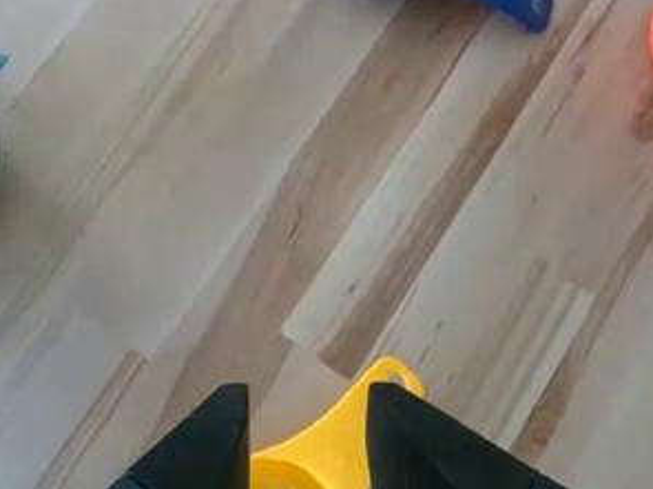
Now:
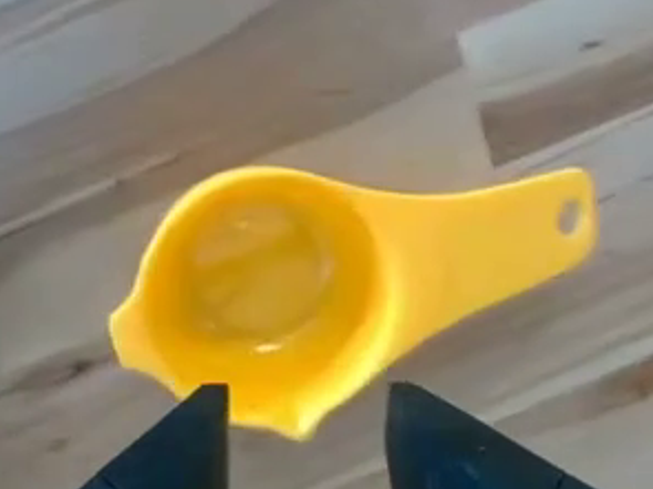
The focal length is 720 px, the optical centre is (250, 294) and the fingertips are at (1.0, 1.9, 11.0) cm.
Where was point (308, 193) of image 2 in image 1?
[258, 466]
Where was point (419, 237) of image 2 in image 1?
[323, 449]
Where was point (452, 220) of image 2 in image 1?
[331, 429]
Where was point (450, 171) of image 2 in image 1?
[325, 398]
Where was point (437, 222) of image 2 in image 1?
[324, 436]
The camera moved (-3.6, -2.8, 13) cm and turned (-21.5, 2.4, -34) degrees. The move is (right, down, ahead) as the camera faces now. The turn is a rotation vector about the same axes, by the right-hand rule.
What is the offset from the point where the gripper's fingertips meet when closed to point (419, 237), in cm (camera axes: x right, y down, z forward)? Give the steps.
In image 1: (323, 449)
Lens distortion: small
Corrected for the turn = (323, 449) rotated by (21.5, -2.4, 34) degrees = (274, 196)
Disparity in x = 274 - 419 = -145 px
Pixels from centre = 274 - 250 = 24 px
Depth = (focal length * move right - pixels from centre * move ahead) / disparity = (720 * (-3.6) - 24 * 13) / (-145) = (-2592 - 312) / (-145) = -2904 / (-145) = 20.0 cm
Right of the camera = (x - centre x) * depth / focal length = (419 - 250) * 20.0 / 720 = 4.7 cm
Down from the camera = (y - centre y) * depth / focal length = (237 - 294) * 20.0 / 720 = -1.6 cm
Offset = (right, down, depth) - fingertips = (4.7, -1.6, 20.0) - (1.0, 1.9, 11.0) = (3.7, -3.5, 9.0) cm
Between the fingers? no
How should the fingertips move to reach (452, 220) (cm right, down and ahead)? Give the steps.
In image 1: (331, 429)
Lens distortion: small
Corrected for the turn = (331, 429) rotated by (21.5, -2.4, 34) degrees = (291, 185)
Disparity in x = 291 - 452 = -161 px
Pixels from centre = 291 - 250 = 41 px
Depth = (focal length * move right - pixels from centre * move ahead) / disparity = (720 * (-3.6) - 41 * 13) / (-161) = (-2592 - 533) / (-161) = -3125 / (-161) = 19.4 cm
Right of the camera = (x - centre x) * depth / focal length = (452 - 250) * 19.4 / 720 = 5.4 cm
Down from the camera = (y - centre y) * depth / focal length = (220 - 294) * 19.4 / 720 = -2.0 cm
Offset = (right, down, depth) - fingertips = (5.4, -2.0, 19.4) - (1.0, 1.9, 11.0) = (4.4, -3.9, 8.4) cm
Between the fingers? no
